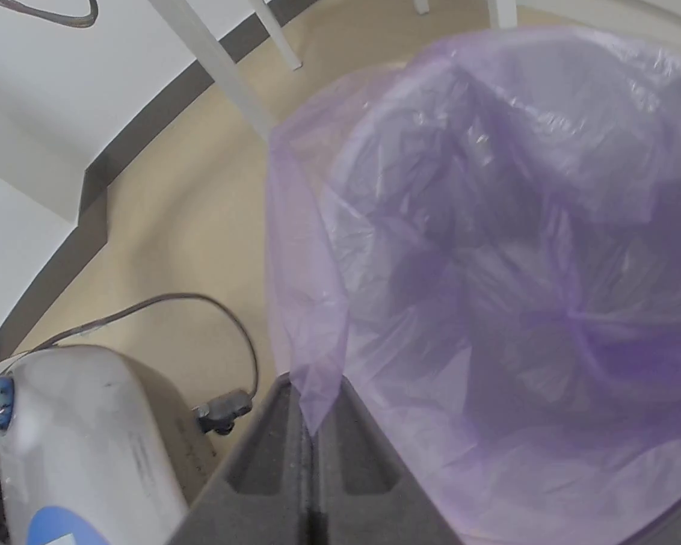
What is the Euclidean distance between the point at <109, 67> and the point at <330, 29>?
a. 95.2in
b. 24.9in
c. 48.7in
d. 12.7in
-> b.
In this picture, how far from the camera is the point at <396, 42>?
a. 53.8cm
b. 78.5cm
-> a.
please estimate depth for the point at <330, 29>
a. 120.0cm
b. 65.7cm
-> b.
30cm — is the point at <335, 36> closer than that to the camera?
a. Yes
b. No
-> b.
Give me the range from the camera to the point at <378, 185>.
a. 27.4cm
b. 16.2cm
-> b.
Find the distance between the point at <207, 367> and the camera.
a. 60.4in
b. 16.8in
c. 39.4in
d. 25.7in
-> b.
